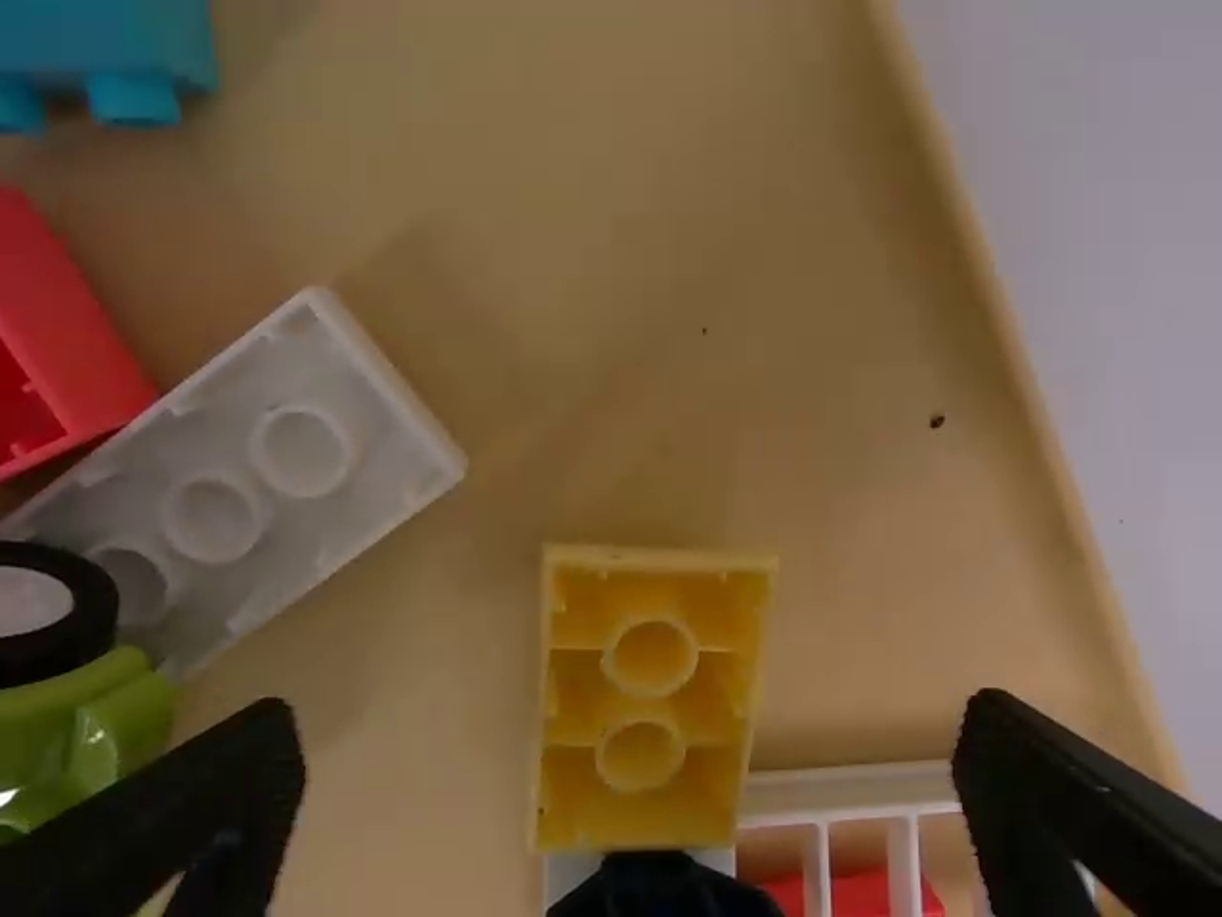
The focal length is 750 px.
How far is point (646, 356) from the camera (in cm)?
11.3
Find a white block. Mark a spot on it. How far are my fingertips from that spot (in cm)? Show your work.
Where the fingertips would meet: at (631, 736), depth ≈ 9.5 cm
White block: at (260, 480), depth ≈ 10.3 cm
Ahead = object depth - fingertip depth = 10.3 - 9.5 = 0.8 cm
Right of the fingertips ≈ -5.1 cm
Down from the fingertips ≈ -3.2 cm
Total distance = sqrt(ahead^2 + right^2 + down^2) = sqrt(0.8^2 + (-5.1)^2 + (-3.2)^2) = 6.1 cm
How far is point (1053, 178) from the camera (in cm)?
11.5
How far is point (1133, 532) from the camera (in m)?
0.134
